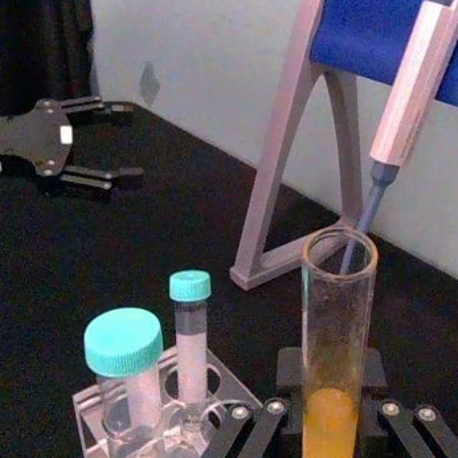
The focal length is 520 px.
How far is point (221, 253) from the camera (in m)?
0.52
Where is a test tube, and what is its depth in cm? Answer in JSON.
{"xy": [336, 298], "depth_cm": 11.6}
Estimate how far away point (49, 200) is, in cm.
59.4
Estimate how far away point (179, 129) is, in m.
0.81
